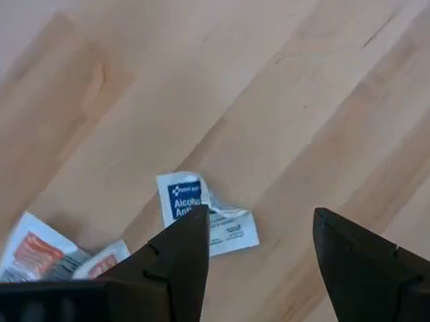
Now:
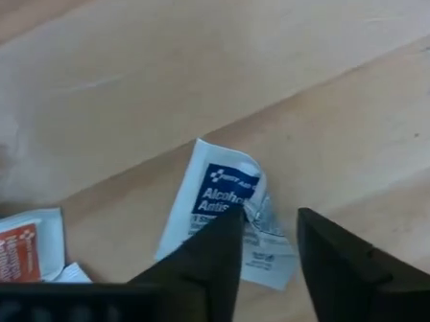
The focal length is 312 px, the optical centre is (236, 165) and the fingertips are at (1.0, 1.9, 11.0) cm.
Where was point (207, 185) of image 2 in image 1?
[174, 199]
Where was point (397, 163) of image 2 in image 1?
[302, 128]
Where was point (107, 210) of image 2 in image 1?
[147, 230]
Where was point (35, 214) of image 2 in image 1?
[112, 247]
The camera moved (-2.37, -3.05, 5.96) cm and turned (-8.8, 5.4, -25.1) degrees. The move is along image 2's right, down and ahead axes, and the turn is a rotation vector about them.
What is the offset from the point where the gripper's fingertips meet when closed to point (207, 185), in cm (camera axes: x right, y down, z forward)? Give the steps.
In image 1: (174, 199)
Lens distortion: small
With the camera's turn undone = (174, 199) rotated by (8.8, -5.4, 25.1) degrees = (145, 116)
Shift in y = 116 - 185 = -69 px
Pixels from centre = 116 - 165 = -49 px
Depth = (focal length * move down - pixels from centre * move ahead) / shift = (312 * (-3.05) - (-49) * 5.96) / (-69) = (-951.6 - (-292.04)) / (-69) = -659.56 / (-69) = 9.6 cm
Right of the camera = (x - centre x) * depth / focal length = (207 - 236) * 9.6 / 312 = -0.9 cm
Down from the camera = (y - centre y) * depth / focal length = (185 - 165) * 9.6 / 312 = 0.6 cm
Offset = (right, down, depth) - fingertips = (-0.9, 0.6, 9.6) - (1.0, 1.9, 11.0) = (-1.9, -1.3, -1.4) cm
Between the fingers? maybe
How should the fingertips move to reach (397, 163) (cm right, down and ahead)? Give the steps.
In image 1: (302, 128)
Lens distortion: small
With the camera's turn undone = (302, 128) rotated by (8.8, -5.4, 25.1) degrees = (294, 107)
Shift in x = 294 - 397 = -103 px
Pixels from centre = 294 - 236 = 58 px
Depth = (focal length * move right - pixels from centre * move ahead) / shift = (312 * (-2.37) - 58 * 5.96) / (-103) = (-739.44 - 345.68) / (-103) = -1085.12 / (-103) = 10.5 cm
Right of the camera = (x - centre x) * depth / focal length = (397 - 236) * 10.5 / 312 = 5.4 cm
Down from the camera = (y - centre y) * depth / focal length = (163 - 165) * 10.5 / 312 = -0.1 cm
Offset = (right, down, depth) - fingertips = (5.4, -0.1, 10.5) - (1.0, 1.9, 11.0) = (4.4, -2.0, -0.5) cm
Between the fingers? no
